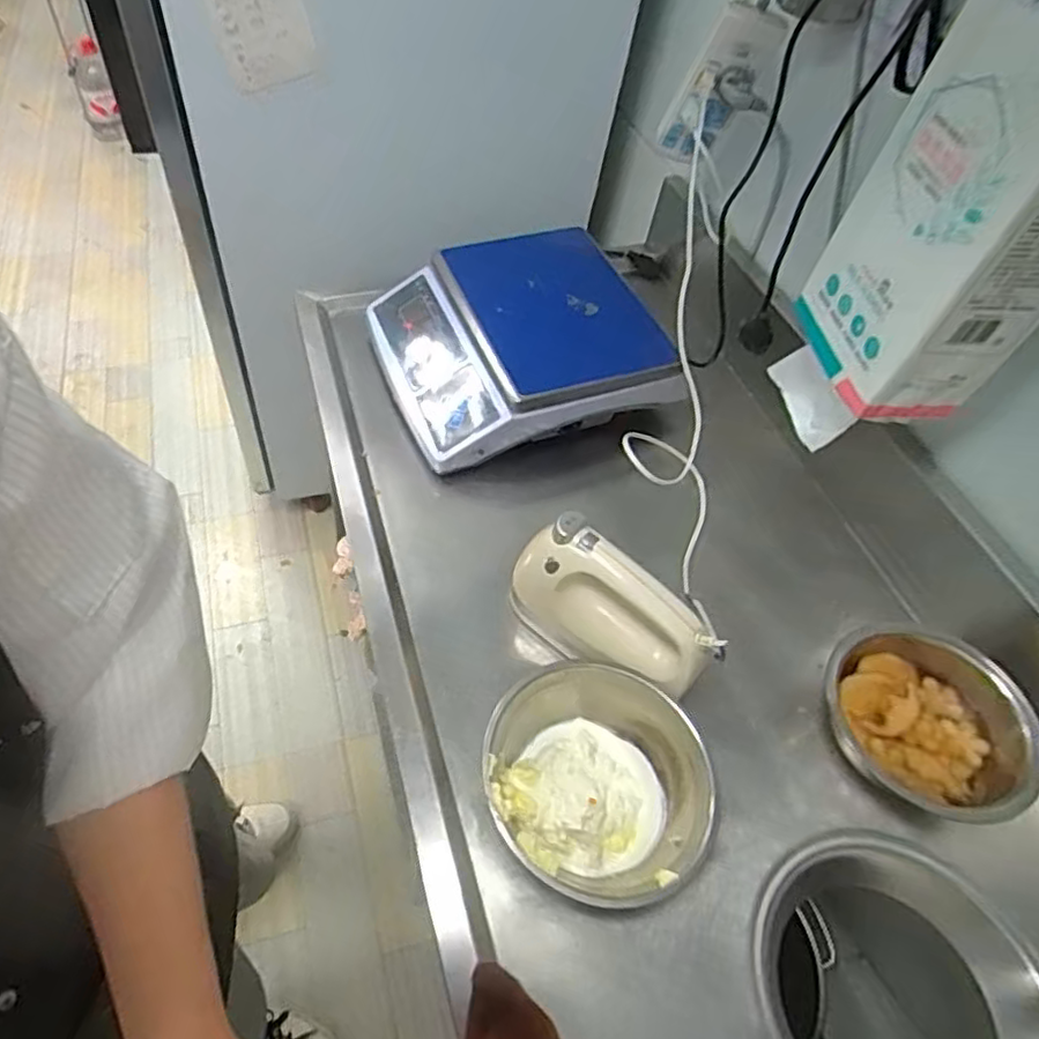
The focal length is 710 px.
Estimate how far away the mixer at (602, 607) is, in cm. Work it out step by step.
Opposite edges: (523, 549), (693, 686)
Real span ~ 20.6 cm
Apparent span = sqrt((693 - 523)**2 + (686 - 549)**2) = 218 px
Depth = focal length * real span / apparent span = 710 * 20.6 / 218 = 67.1 cm
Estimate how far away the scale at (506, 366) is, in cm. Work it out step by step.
Opposite edges: (388, 392), (648, 309)
Real span ~ 35.2 cm
Apparent span = sqrt((648 - 388)**2 + (392 - 309)**2) = 273 px
Depth = focal length * real span / apparent span = 710 * 35.2 / 273 = 91.5 cm
